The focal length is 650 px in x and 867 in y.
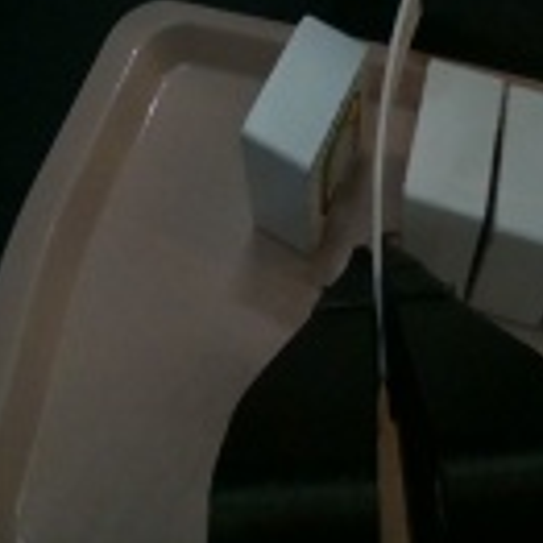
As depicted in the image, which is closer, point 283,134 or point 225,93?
point 283,134

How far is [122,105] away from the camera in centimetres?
22.9

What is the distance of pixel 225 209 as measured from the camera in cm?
22.1

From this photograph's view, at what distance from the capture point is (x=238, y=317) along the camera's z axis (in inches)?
8.19

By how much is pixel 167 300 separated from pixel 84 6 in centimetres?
10.3

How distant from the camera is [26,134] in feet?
0.780

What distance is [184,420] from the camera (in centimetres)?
19.9

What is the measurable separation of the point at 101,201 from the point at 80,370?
0.143ft

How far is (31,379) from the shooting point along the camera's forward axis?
0.203m

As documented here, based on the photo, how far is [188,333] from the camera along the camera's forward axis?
20.8 cm

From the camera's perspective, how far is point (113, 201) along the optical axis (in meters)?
0.226

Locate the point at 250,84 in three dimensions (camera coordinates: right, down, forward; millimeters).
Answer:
(-7, -51, 237)

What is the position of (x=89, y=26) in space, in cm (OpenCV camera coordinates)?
(-6.9, -7.0, 25.3)

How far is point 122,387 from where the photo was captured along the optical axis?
0.204m

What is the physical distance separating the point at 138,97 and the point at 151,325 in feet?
0.211

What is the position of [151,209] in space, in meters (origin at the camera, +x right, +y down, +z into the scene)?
(-0.039, -0.016, 0.224)

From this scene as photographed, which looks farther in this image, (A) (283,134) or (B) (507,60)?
(B) (507,60)

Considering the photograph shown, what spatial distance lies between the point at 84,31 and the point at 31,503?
0.129 meters

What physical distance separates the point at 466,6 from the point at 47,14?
161mm
